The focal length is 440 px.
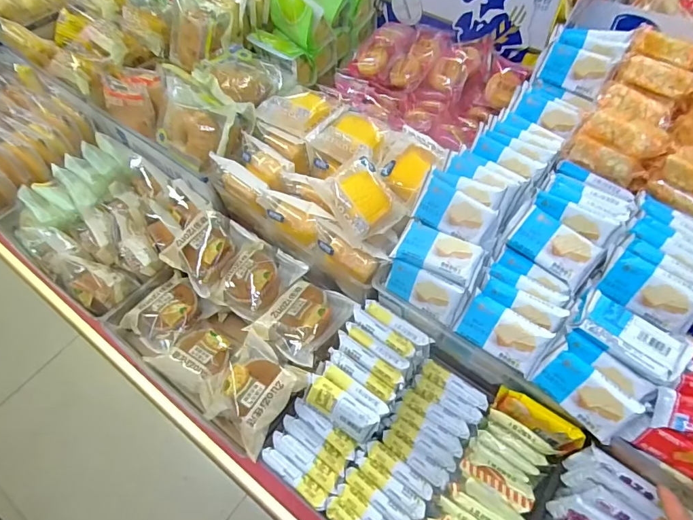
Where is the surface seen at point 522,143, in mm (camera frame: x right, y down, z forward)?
(223, -148, 557)

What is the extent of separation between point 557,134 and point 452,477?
46.8 cm

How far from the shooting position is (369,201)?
21.60 inches

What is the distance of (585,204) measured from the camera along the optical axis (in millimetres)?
503

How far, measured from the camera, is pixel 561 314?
475 mm

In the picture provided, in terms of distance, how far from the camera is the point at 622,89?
1.801 feet

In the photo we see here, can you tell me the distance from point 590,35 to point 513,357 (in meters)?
0.472

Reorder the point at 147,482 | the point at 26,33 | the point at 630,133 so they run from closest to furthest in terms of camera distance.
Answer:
the point at 630,133 → the point at 26,33 → the point at 147,482

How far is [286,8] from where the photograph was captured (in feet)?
2.493

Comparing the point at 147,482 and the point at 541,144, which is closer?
the point at 541,144

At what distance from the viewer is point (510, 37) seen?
0.718 meters

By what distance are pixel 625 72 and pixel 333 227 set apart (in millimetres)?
428

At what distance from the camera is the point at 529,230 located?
1.668 ft

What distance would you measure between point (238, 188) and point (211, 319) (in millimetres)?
207

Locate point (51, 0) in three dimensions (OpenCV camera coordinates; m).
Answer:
(-0.623, -0.547, 0.920)

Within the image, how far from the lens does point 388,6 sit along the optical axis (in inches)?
32.36

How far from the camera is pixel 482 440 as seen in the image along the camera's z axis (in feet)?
1.739

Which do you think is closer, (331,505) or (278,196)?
(331,505)

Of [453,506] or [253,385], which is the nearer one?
[453,506]

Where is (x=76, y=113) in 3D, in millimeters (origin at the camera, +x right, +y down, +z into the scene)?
(-489, -265, 788)

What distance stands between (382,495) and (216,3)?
80.5cm

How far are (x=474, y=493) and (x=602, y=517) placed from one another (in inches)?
5.03

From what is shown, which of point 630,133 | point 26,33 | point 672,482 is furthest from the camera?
point 26,33
